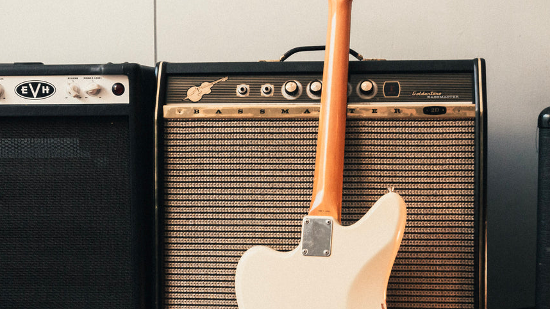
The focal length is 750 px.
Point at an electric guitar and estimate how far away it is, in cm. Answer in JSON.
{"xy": [319, 308], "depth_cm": 131.5}
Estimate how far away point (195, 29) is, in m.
1.849
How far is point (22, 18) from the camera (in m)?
1.879
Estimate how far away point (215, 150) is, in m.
1.472
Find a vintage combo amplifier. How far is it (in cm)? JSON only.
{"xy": [271, 196], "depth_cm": 145.9}
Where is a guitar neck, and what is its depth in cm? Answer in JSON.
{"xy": [332, 111], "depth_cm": 139.8}
